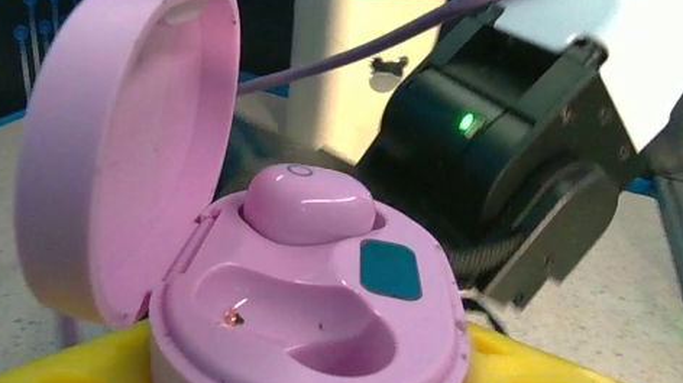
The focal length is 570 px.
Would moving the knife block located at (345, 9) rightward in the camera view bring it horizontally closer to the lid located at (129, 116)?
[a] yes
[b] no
b
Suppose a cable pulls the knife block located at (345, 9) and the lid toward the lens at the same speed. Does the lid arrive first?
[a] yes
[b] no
a
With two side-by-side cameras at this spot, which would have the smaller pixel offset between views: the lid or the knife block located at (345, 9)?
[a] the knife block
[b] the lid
a
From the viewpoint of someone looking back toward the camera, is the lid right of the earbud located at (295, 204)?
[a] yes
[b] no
a
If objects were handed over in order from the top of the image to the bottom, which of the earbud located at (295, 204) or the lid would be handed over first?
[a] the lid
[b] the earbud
a
